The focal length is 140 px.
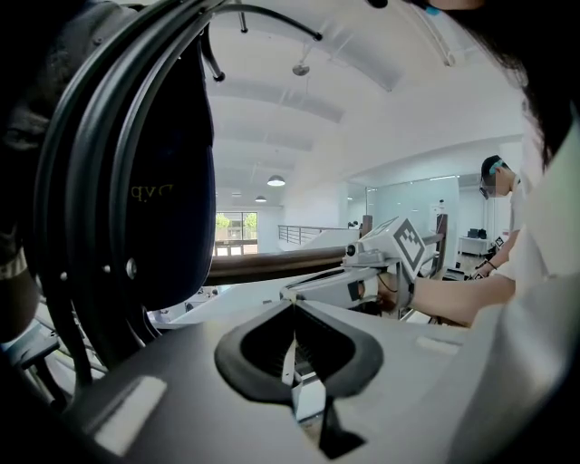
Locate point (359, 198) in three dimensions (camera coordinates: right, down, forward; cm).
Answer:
(225.1, -114.0, 416.5)

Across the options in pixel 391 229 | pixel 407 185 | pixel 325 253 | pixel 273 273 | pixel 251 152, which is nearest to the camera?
pixel 391 229

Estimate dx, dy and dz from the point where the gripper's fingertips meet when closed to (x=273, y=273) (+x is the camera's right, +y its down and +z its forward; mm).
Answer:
(-61, 66, 288)

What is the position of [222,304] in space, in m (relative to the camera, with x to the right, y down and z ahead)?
(-0.986, 1.032, 1.715)

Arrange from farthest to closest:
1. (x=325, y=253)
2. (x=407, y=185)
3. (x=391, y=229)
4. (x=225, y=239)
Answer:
1. (x=225, y=239)
2. (x=407, y=185)
3. (x=325, y=253)
4. (x=391, y=229)

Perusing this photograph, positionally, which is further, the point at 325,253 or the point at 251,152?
the point at 251,152

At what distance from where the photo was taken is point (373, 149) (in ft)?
7.031

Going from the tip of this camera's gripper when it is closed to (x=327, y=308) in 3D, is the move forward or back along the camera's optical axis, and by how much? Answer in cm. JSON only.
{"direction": "back", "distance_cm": 2.3}

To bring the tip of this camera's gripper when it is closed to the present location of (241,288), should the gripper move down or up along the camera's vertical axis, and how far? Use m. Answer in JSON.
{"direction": "down", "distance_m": 0.757}

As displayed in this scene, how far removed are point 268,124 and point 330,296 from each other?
3932 millimetres

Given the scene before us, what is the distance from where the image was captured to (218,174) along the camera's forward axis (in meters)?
4.621

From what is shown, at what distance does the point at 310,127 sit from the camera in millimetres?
2947

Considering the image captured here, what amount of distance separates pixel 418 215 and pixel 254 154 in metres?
5.074

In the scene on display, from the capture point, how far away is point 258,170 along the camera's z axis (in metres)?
4.842

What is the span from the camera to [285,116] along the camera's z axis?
2.615m

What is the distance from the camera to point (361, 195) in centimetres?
410.5

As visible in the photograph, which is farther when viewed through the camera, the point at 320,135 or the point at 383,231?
the point at 320,135

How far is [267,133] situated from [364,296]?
13.576 ft

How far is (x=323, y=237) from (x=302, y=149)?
3033 mm

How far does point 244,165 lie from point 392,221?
5.259m

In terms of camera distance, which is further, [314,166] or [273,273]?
[314,166]

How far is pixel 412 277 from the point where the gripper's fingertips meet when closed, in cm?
12.7

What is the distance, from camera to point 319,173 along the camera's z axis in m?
3.747

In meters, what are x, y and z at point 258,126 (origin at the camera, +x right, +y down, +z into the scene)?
(-0.815, -2.703, 2.881)

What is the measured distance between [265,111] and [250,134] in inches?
34.79

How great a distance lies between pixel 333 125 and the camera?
2823 millimetres

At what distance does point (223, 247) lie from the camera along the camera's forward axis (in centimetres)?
603.5
